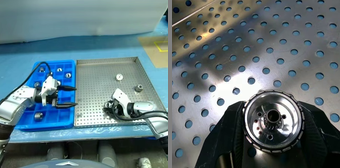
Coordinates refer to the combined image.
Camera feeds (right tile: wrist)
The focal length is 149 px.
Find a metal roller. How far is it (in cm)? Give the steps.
Position in the image: (272, 121)
Endpoints: (274, 90), (274, 152)
Span in pixels = 152 − 90 = 62 px
Physical span ≈ 3.5 cm
Depth = focal length × physical span ÷ span in pixels = 149 × 3.5 ÷ 62 = 8.4 cm
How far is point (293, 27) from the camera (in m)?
0.14
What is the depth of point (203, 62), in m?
0.13
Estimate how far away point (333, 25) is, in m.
0.13
